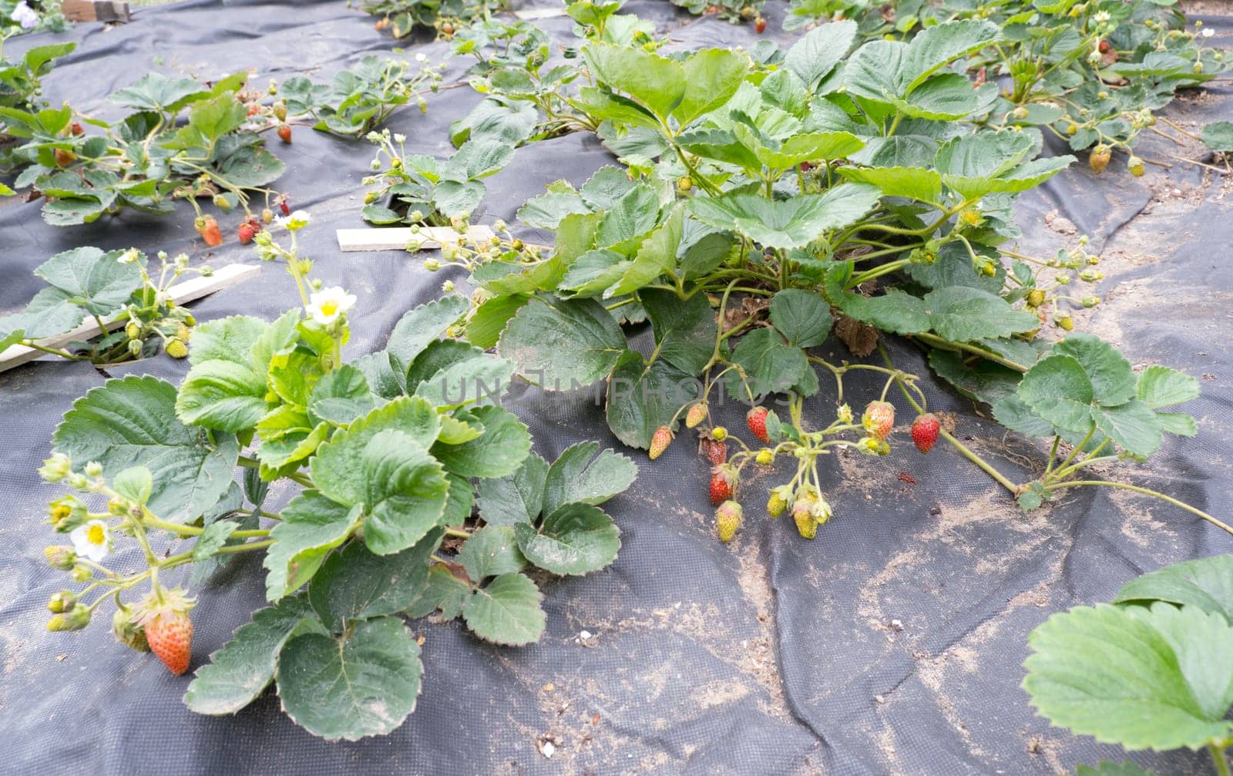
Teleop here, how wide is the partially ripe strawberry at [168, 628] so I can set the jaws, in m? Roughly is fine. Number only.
0.02
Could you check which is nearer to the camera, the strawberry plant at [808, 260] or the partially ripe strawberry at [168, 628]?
partially ripe strawberry
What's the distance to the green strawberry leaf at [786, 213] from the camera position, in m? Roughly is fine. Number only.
0.51
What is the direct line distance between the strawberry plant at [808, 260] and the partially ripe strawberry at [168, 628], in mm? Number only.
436
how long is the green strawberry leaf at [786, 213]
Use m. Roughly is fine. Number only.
0.11
